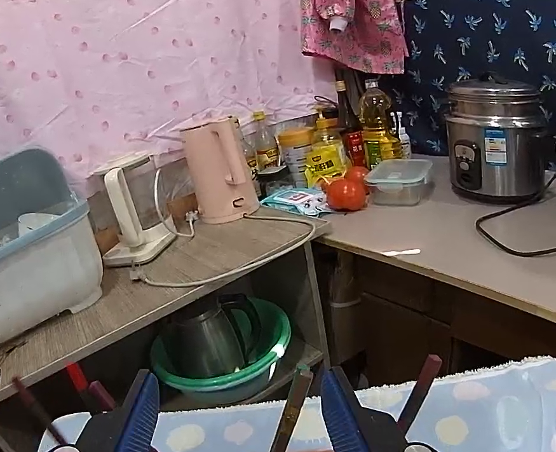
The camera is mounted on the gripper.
Input: Determine whether pixel (434, 116) is positioned farther from the camera than pixel (17, 252).
A: Yes
B: No
Output: A
Input: Is pixel (451, 334) less than 20 inches away from where the picture was taken?
A: No
B: Yes
Output: A
Input: I need to know which is nearer the camera, pixel (290, 409) or pixel (534, 366).
A: pixel (290, 409)
B: pixel (534, 366)
Output: A
Input: Could you estimate how far pixel (189, 426) is from the camera?
A: 6.7 inches
B: 10.5 inches
C: 16.5 inches
D: 4.3 inches
Output: C
Input: I need to know: is pixel (70, 254) over 40 inches from the camera?
A: No
B: Yes
Output: A
Input: Give me the direct distance from pixel (290, 409) to pixel (434, 116).
A: 47.0 inches
B: 27.1 inches
C: 15.6 inches
Output: A
